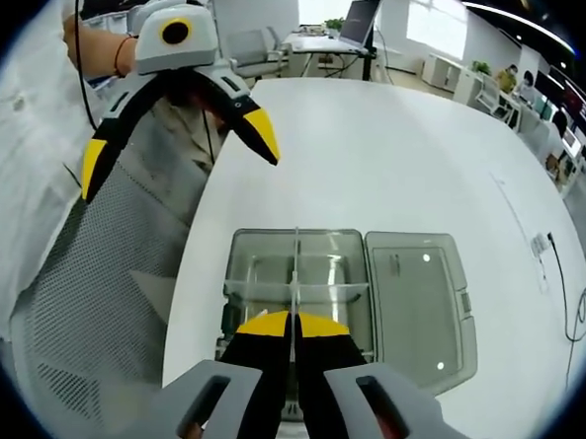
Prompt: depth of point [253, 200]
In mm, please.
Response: 272

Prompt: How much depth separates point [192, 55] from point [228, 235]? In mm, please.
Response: 114

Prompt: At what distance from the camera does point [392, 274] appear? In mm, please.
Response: 175

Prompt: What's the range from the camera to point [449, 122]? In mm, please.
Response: 423

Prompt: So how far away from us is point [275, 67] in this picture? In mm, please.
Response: 1961

